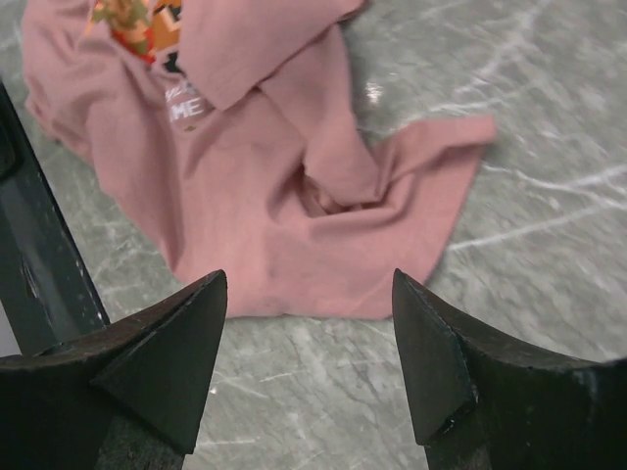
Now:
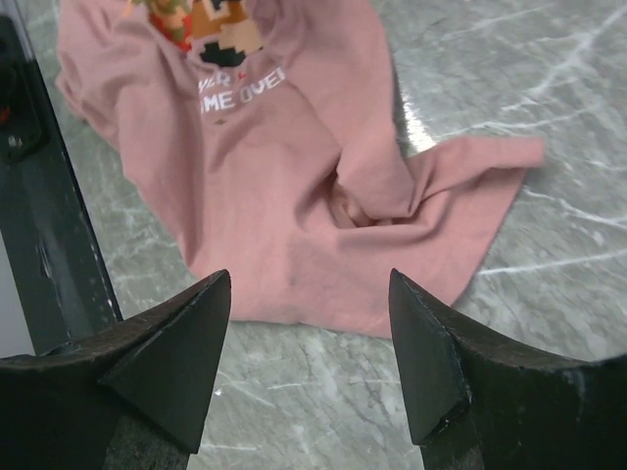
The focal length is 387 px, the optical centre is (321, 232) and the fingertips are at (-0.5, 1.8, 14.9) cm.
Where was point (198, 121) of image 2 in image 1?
[168, 130]
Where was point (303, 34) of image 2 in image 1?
[259, 37]
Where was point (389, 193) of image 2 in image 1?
[355, 180]
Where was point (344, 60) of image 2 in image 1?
[302, 58]
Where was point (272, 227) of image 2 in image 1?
[248, 224]
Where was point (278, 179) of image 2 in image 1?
[250, 178]
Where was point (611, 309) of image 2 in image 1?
[572, 269]
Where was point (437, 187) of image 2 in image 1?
[401, 170]
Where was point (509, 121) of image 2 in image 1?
[463, 102]
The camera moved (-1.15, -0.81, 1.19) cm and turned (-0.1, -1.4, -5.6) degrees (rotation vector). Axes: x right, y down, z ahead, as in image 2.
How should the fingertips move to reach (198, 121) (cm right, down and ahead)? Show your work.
In image 1: (168, 130)
Lens distortion: small
Without the rotation = (168, 130) rotated by (0.1, 1.4, 5.6) degrees = (189, 116)
Disparity in x = 189 - 198 = -9 px, too small to triangulate
Estimated depth ~ 35.1 cm
Right of the camera = (x - centre x) * depth / focal length = (198 - 321) * 35.1 / 387 = -11.2 cm
Down from the camera = (y - centre y) * depth / focal length = (121 - 232) * 35.1 / 387 = -10.1 cm
Offset = (right, down, depth) - fingertips = (-11.2, -10.1, 35.1) - (-0.5, 1.8, 14.9) = (-10.7, -11.9, 20.2) cm
Would the fingertips close on that exact spot? no
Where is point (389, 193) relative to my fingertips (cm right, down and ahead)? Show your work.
In image 1: (355, 180)
Lens distortion: small
Without the rotation = (355, 180) rotated by (0.1, 1.4, 5.6) degrees = (370, 183)
Disparity in x = 370 - 389 = -19 px
Pixels from centre = 370 - 321 = 49 px
Depth = (focal length * move right - pixels from centre * move ahead) / disparity = (387 * (-1.15) - 49 * 1.19) / (-19) = (-445.05 - 58.31) / (-19) = -503.36 / (-19) = 26.5 cm
Right of the camera = (x - centre x) * depth / focal length = (389 - 321) * 26.5 / 387 = 4.7 cm
Down from the camera = (y - centre y) * depth / focal length = (193 - 232) * 26.5 / 387 = -2.7 cm
Offset = (right, down, depth) - fingertips = (4.7, -2.7, 26.5) - (-0.5, 1.8, 14.9) = (5.2, -4.5, 11.6) cm
Would the fingertips close on that exact spot? no
